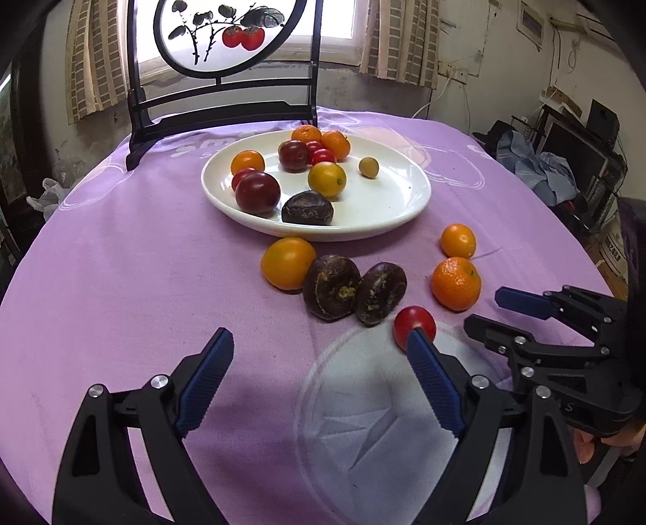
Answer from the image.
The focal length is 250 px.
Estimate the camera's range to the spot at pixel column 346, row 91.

87.9 cm.

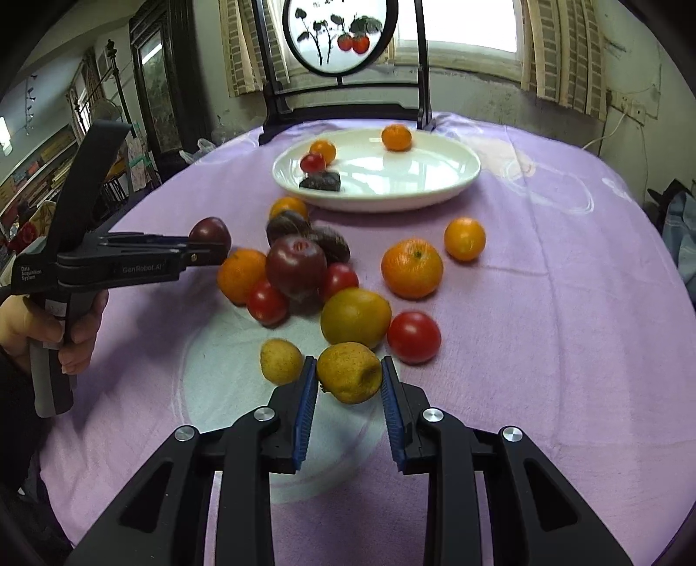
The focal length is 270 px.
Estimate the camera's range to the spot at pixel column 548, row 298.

16.8 cm.

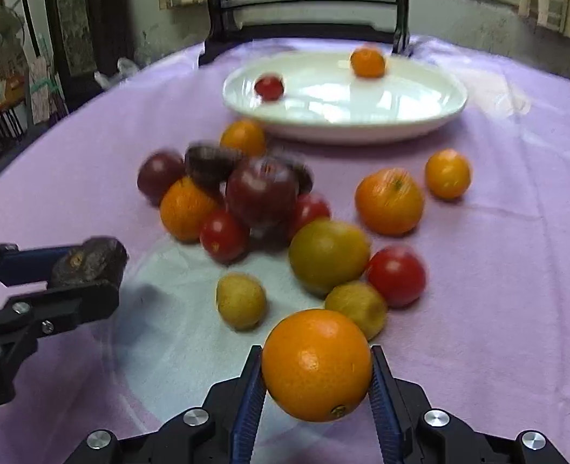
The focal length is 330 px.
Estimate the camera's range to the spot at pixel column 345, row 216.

21.4 cm.

